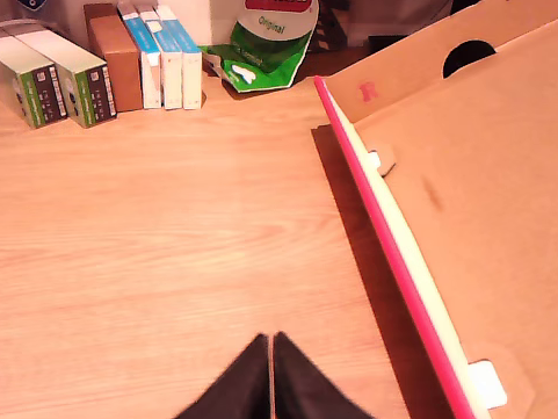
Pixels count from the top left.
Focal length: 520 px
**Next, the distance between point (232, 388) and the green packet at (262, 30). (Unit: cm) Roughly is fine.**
52 centimetres

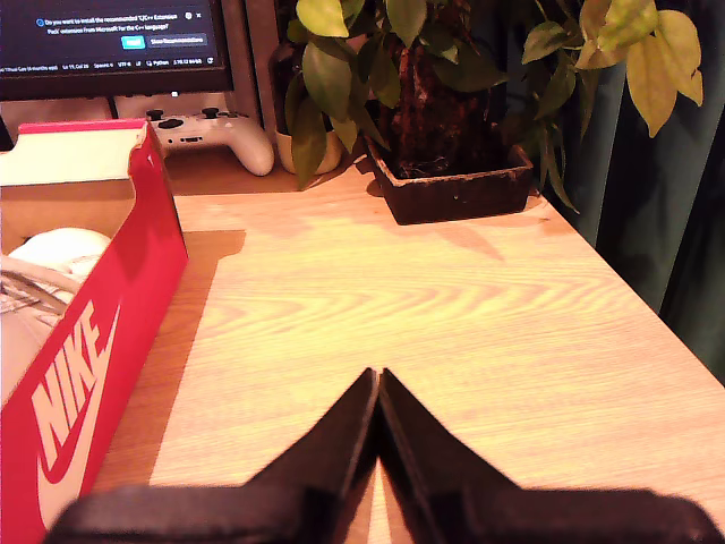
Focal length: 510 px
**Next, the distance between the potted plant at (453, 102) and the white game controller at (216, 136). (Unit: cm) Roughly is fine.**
24 centimetres

